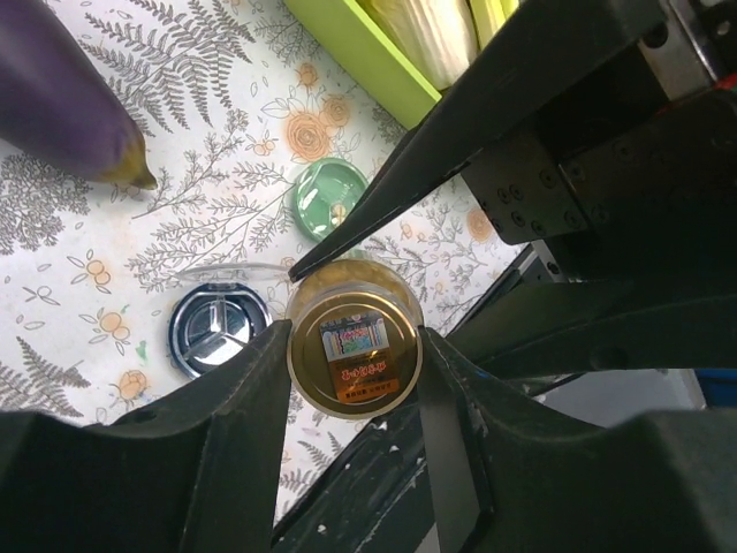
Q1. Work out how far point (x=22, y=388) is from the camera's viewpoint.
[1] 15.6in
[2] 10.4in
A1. [2] 10.4in

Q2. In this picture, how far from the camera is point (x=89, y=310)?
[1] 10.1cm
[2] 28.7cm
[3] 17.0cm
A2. [2] 28.7cm

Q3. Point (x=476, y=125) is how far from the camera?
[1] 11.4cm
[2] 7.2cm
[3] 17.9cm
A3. [1] 11.4cm

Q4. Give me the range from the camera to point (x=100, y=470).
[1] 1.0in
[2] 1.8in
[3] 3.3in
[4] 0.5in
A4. [2] 1.8in

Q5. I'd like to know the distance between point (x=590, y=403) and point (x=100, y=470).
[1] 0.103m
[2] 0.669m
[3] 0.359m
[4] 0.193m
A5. [2] 0.669m

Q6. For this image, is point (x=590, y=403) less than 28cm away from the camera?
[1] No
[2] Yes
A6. [1] No

